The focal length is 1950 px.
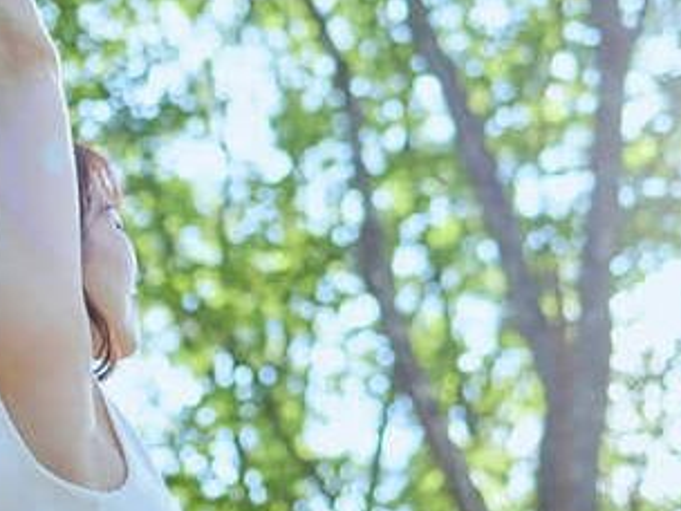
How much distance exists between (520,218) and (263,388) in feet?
7.59

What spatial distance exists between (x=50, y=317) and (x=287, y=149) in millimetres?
12369

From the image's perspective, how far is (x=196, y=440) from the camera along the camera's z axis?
45.6ft

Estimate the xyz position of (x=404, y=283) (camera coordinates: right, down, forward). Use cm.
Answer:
(48, 21, 1451)

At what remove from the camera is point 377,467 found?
1423 centimetres

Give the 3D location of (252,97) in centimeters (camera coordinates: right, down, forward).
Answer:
(-66, -117, 1447)

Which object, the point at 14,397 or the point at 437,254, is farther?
the point at 437,254

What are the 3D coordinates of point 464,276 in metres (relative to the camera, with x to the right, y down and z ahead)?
(0.92, 0.16, 14.39)

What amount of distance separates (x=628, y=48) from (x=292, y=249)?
483 cm

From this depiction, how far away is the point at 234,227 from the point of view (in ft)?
47.5

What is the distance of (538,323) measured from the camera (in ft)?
32.0

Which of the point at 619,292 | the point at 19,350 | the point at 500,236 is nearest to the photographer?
the point at 19,350

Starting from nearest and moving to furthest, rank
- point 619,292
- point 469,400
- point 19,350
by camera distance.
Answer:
point 19,350
point 619,292
point 469,400

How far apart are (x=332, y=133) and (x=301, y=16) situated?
0.90m

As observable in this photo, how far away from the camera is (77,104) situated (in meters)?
13.9

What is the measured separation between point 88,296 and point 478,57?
11679mm

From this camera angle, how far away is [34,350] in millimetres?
1862

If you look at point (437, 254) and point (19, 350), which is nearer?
point (19, 350)

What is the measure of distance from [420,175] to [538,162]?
3.05 ft

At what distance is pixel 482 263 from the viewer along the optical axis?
1442 cm

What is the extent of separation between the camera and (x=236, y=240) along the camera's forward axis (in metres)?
14.4

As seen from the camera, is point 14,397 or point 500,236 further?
point 500,236

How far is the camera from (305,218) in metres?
14.5
